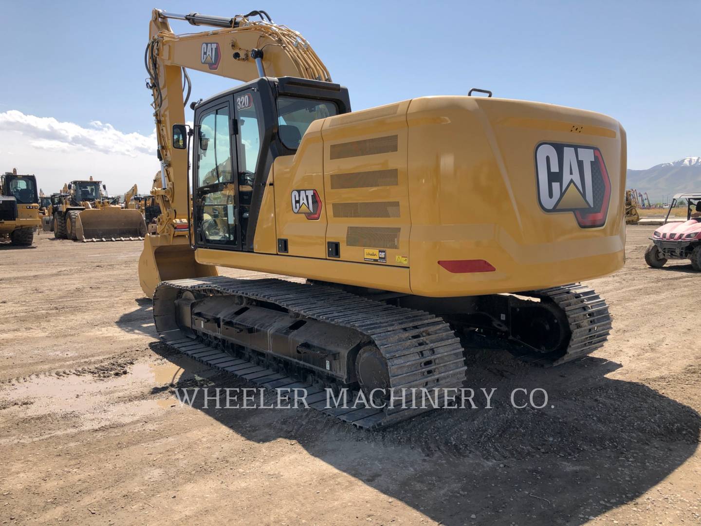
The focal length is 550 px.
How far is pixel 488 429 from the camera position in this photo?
4141 millimetres

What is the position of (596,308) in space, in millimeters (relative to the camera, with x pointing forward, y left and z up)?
(5695, -2549, -472)

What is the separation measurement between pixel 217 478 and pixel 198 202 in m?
3.70

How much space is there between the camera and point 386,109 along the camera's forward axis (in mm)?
4016

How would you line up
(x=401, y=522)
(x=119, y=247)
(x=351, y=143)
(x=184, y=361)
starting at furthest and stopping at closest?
(x=119, y=247) → (x=184, y=361) → (x=351, y=143) → (x=401, y=522)

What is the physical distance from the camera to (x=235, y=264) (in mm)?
5824

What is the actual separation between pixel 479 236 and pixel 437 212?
34 centimetres

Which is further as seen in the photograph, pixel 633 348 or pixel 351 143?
pixel 633 348

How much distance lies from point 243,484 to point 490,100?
9.87 feet

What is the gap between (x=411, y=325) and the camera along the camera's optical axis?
4281 millimetres

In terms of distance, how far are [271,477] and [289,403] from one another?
1280mm

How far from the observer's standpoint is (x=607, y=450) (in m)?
3.77

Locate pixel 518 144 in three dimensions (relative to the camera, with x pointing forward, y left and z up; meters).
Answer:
(3.88, -1.19, 0.84)

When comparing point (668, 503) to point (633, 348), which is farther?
point (633, 348)

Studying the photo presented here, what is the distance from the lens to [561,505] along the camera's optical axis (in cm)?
309

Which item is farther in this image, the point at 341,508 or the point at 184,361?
the point at 184,361

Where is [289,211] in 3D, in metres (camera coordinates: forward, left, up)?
(4.93, 0.55, 0.47)

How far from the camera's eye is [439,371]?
4.18 m

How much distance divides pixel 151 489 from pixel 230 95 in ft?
12.3

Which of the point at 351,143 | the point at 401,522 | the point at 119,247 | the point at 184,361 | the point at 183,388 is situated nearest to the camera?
the point at 401,522

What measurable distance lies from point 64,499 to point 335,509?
64.0 inches

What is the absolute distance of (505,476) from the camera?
343 cm

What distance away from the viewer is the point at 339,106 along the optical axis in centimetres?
577
